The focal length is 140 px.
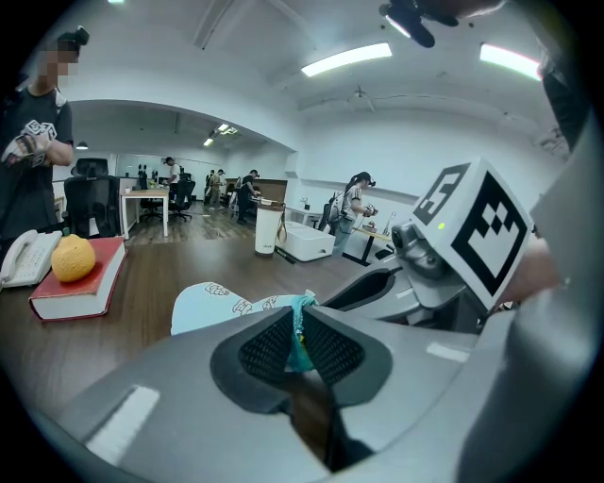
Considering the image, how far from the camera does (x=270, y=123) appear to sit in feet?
8.049

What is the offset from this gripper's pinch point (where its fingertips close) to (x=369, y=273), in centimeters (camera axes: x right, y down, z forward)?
(6.8, -1.7, 3.1)

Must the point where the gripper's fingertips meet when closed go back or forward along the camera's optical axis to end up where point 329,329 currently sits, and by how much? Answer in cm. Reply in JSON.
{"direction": "back", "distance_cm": 3.7}

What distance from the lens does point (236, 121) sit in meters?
2.014

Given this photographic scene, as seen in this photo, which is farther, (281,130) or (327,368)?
(281,130)

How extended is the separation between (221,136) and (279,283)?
251.41 inches

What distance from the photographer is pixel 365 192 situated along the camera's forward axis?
97.39 inches

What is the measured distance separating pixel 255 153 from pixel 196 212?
280.7 centimetres

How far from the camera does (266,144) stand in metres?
4.040

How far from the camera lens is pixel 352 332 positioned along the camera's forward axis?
0.062m

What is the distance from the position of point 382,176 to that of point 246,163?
464.0 centimetres

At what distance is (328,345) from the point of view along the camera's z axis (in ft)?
0.238

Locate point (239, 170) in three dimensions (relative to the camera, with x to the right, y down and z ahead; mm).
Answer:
(-2400, -2784, 5169)

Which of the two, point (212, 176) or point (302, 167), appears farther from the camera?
point (212, 176)

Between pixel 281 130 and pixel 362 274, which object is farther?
pixel 281 130

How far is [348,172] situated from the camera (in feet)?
8.449

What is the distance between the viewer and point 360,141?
2.334 metres

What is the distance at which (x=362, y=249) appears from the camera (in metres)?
2.597

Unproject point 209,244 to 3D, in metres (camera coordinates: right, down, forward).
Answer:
(-0.330, 0.021, 0.472)

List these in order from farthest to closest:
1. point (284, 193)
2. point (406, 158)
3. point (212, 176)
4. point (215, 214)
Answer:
point (212, 176), point (215, 214), point (284, 193), point (406, 158)

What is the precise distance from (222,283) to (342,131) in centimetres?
345.1

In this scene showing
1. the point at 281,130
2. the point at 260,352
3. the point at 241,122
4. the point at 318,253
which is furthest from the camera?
the point at 281,130

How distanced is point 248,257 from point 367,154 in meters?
2.869

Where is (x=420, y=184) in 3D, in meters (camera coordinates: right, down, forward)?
(1.952, -0.879, 1.787)

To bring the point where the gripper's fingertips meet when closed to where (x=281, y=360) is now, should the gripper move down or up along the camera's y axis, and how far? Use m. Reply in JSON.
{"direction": "down", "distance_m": 0.034}

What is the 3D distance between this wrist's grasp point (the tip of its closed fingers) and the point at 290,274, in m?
0.301

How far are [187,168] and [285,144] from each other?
14.178 feet
